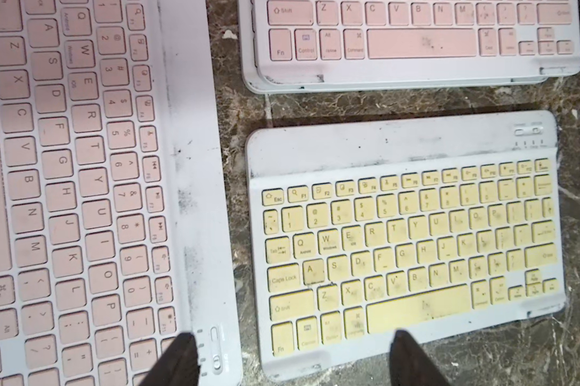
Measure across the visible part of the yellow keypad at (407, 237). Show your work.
True size ≈ 10.5 cm
Opposite edges: (396, 168), (421, 322)
Size in pixels = √((421 − 396)² + (322 − 168)²) = 156 px
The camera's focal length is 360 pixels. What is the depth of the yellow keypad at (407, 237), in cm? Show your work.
Distance = focal length × true size / size in pixels = 360 × 10.5 / 156 = 24.2 cm
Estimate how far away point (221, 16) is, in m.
0.226
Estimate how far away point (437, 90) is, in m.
0.265
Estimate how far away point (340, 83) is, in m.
0.234
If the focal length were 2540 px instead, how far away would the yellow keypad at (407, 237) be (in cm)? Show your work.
Distance = focal length × true size / size in pixels = 2540 × 10.5 / 156 = 171.0 cm
